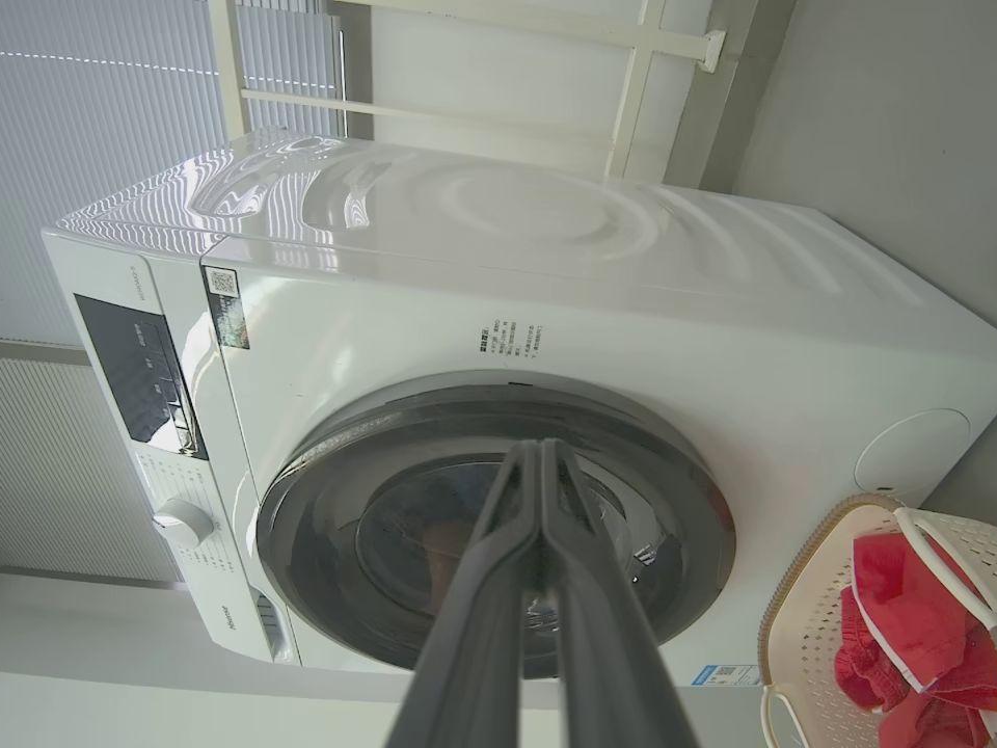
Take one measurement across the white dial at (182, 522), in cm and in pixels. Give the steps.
Physical size: about 5.3 cm
Edges: (163, 504), (201, 541)
Apparent size = sqrt((201 - 163)^2 + (541 - 504)^2) = 53 px
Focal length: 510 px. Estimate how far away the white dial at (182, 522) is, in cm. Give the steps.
Distance from the camera = focal length * physical size / apparent size = 510 * 5.3 / 53 = 51.0 cm
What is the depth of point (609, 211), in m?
0.625
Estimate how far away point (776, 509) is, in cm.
51.4
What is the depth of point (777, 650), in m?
0.579
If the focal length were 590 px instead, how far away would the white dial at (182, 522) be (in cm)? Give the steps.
Distance from the camera = focal length * physical size / apparent size = 590 * 5.3 / 53 = 59.0 cm
